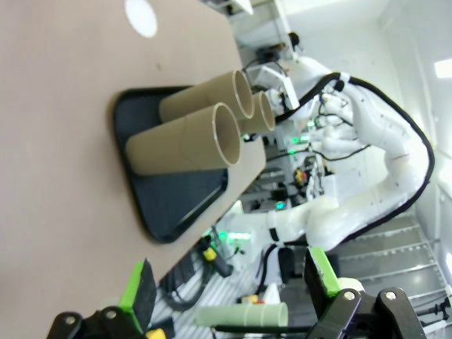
Estimate how far from the lens the black tray is.
A) 0.982 m B) 0.500 m
B
The cup seen at (200, 140) width?
A) 0.047 m B) 0.072 m
B
Actual length of the cup seen at (200, 140), please.
A) 0.363 m B) 1.663 m C) 0.777 m D) 0.169 m
D
Estimate the real-world distance between the black tray seen at (171, 200) and the cup seen at (200, 140).
A) 0.402 m B) 0.193 m C) 0.092 m D) 0.840 m
B
please estimate depth for the cup seen at (200, 140)
A) 0.345 m B) 0.194 m
A
